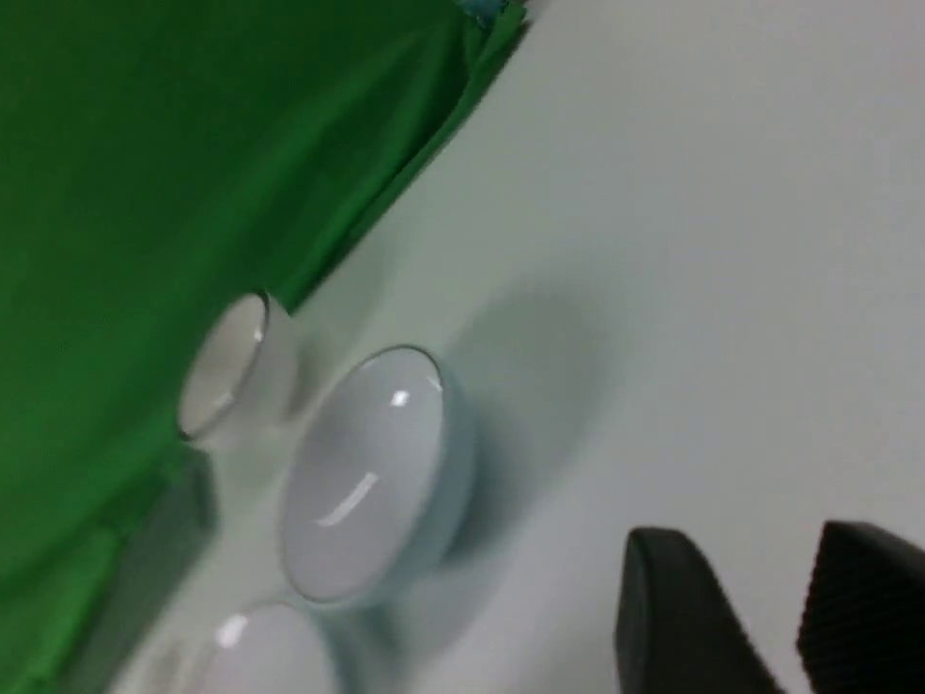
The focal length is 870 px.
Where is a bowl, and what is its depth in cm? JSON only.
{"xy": [229, 415], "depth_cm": 55.5}
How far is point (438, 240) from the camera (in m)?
0.554
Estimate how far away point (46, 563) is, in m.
0.741
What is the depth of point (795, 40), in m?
0.385
